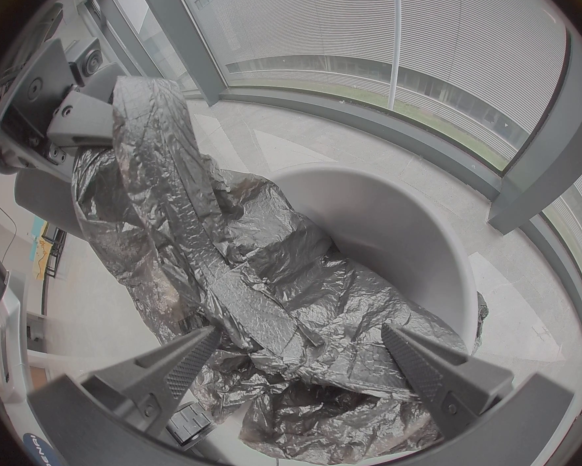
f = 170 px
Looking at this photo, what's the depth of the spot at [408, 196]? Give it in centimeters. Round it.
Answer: 12 cm
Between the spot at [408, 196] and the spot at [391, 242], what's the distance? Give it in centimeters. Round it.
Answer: 6 cm
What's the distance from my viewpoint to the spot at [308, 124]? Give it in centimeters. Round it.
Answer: 56 cm
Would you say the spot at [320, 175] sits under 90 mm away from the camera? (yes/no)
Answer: no
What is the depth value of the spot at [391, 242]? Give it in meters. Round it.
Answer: 0.16 m
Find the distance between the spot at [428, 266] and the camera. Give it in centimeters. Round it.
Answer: 11 cm
